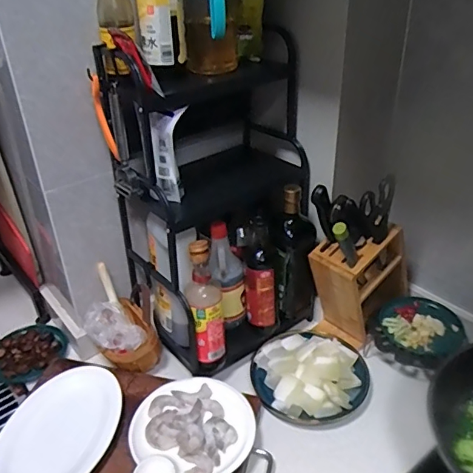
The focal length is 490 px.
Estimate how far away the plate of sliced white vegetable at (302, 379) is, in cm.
87.5
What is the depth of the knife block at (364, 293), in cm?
94.5
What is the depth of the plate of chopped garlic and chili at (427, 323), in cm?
91.7
